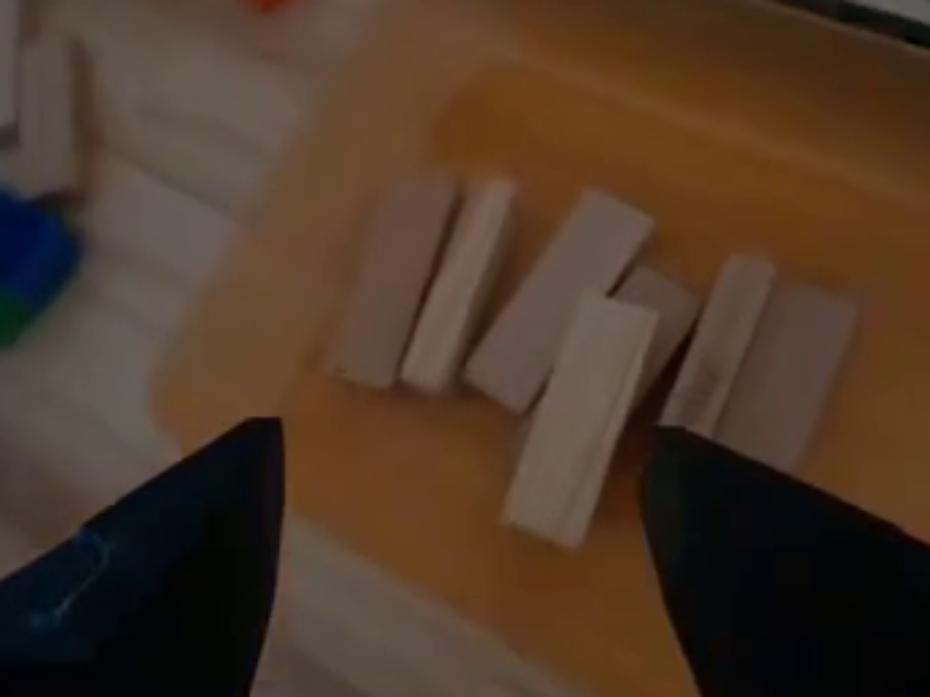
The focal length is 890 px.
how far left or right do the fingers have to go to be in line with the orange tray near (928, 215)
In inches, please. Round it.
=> Approximately 6 inches to the right.
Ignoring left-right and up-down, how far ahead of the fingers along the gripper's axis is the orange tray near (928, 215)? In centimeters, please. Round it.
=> Roughly 17 centimeters ahead of the tips.
